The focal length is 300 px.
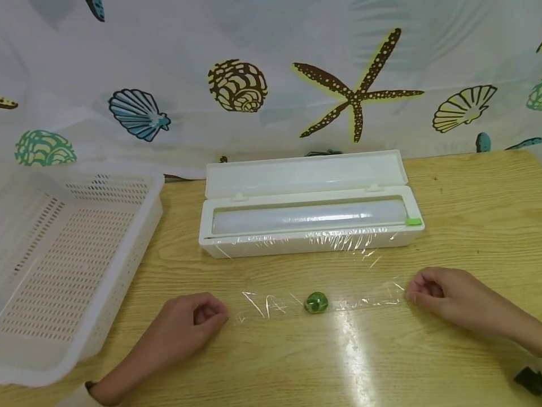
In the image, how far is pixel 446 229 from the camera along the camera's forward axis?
0.51 metres

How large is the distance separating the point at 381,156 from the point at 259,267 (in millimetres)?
295

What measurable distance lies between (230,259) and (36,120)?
15.03 inches

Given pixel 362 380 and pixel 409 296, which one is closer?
pixel 362 380

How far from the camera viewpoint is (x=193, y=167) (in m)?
0.60

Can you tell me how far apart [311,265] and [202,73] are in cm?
35.9

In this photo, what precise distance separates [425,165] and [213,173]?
0.42 metres

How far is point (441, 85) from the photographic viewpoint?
17.44 inches

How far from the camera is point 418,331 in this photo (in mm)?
426

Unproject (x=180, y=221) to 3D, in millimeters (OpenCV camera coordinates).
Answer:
(-171, 38, 578)

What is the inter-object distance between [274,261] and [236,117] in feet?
0.89

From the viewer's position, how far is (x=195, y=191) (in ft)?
2.03

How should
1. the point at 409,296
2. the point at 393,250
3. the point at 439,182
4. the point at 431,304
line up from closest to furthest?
1. the point at 431,304
2. the point at 409,296
3. the point at 393,250
4. the point at 439,182

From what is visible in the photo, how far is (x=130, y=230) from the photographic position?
17.96 inches

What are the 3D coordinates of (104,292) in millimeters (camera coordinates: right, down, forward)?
(-214, 127, 400)

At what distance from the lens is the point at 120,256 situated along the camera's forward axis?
0.43m

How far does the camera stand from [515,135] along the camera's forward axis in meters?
0.57

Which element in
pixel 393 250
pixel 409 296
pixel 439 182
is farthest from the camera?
pixel 439 182

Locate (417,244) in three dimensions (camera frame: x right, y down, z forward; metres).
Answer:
(0.251, 0.078, 0.502)

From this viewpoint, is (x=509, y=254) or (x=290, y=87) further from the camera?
(x=509, y=254)

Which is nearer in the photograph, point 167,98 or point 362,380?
point 362,380

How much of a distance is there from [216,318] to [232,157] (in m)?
0.33

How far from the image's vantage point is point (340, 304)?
1.495 ft
